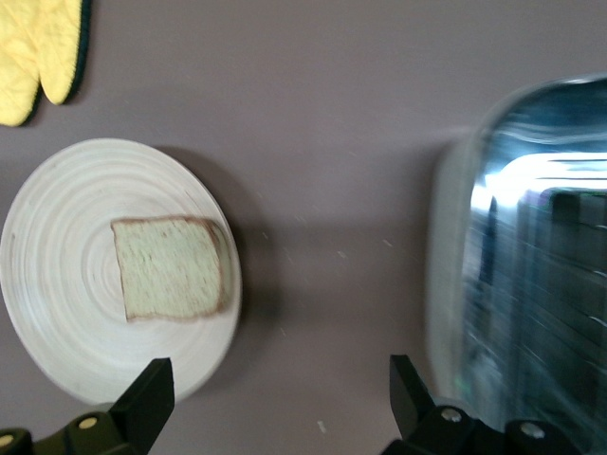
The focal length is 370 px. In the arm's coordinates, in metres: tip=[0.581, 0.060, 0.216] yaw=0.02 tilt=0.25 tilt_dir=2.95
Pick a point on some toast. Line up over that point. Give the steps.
Toast: pixel (171, 269)
Spot straight below the gripper: (346, 272)
Offset right in the picture ~ -0.191 m
Offset up in the picture ~ 0.001 m
Picture right, in the arm's axes = (cos(yaw), sin(yaw)) = (cos(0.02), sin(0.02)) = (1.000, 0.020)
Picture up, in the arm's axes = (-sin(yaw), cos(yaw)) = (-0.020, 1.000)
Move = offset right * picture right + offset up * picture up = -0.191 * (1.000, 0.020) + 0.001 * (-0.020, 1.000) = (-0.191, -0.003) m
Goal = tip + move = (0.581, 0.060) + (-0.191, -0.003) = (0.390, 0.057) m
Distance to move = sqrt((-0.191)**2 + (-0.003)**2) = 0.191 m
Already lined up (within 0.02 m)? 0.191 >= 0.02, so no
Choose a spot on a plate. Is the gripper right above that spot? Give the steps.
Plate: pixel (57, 256)
Spot straight below the gripper: (346, 272)
Offset right in the picture ~ -0.352 m
Offset up in the picture ~ 0.012 m
Picture right, in the arm's axes = (cos(yaw), sin(yaw)) = (cos(0.02), sin(0.02)) = (1.000, 0.020)
Picture up, in the arm's axes = (-sin(yaw), cos(yaw)) = (-0.020, 1.000)
Move = offset right * picture right + offset up * picture up = -0.352 * (1.000, 0.020) + 0.012 * (-0.020, 1.000) = (-0.352, 0.005) m
Goal = tip + move = (0.581, 0.060) + (-0.352, 0.005) = (0.229, 0.065) m
Distance to move = sqrt((-0.352)**2 + 0.005**2) = 0.352 m
Lined up (within 0.02 m)? 0.352 >= 0.02, so no
